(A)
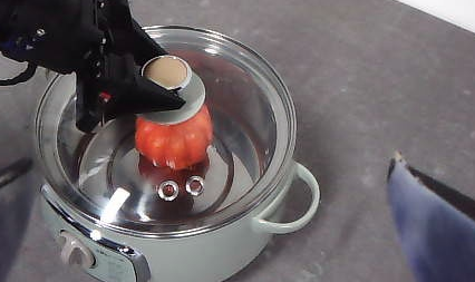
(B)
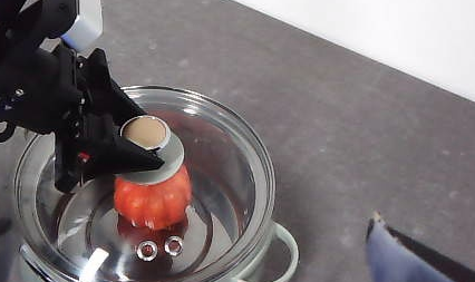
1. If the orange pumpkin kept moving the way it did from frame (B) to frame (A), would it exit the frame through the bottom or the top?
The top.
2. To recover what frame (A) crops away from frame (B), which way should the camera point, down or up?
Up.
